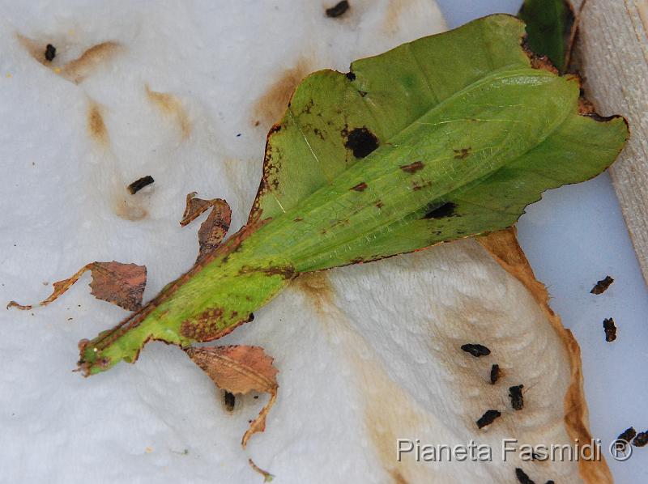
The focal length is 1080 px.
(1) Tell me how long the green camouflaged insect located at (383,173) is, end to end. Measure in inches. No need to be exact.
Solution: 4 in.
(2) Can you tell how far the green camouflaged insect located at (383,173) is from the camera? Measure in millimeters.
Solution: 171 mm.
